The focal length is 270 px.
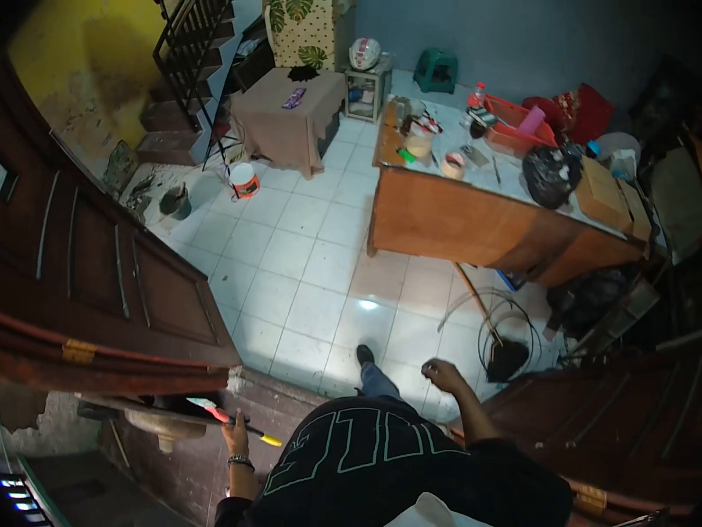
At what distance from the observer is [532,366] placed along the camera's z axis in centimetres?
139.3

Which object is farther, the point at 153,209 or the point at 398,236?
the point at 153,209

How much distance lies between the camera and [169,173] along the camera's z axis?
2.06 metres

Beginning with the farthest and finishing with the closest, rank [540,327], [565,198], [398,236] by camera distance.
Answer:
[540,327]
[398,236]
[565,198]

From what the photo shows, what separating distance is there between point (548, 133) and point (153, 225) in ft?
8.97

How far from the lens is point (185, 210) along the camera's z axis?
1.86 meters

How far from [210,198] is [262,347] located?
1280 millimetres

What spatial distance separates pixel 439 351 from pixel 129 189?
3.09 m

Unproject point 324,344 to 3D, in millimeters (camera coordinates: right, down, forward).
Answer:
(-153, 469, 1513)

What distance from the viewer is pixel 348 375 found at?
143.1 cm

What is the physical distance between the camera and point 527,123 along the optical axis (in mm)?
896

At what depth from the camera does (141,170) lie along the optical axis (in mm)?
2041

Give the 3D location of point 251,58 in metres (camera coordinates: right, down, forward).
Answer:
(-1.170, -2.399, 2.312)

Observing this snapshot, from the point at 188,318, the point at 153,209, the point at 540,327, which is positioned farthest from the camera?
the point at 153,209

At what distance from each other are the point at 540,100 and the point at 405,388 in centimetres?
260.4

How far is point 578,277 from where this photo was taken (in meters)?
1.32

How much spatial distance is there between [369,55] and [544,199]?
5.733 feet

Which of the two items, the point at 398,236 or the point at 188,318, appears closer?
the point at 188,318

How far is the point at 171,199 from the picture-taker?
183.9cm

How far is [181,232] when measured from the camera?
1.82m

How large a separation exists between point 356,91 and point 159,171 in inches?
81.43

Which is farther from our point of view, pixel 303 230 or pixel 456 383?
pixel 303 230

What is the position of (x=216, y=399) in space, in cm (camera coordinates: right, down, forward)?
(-69.4, 69.6, 113.3)
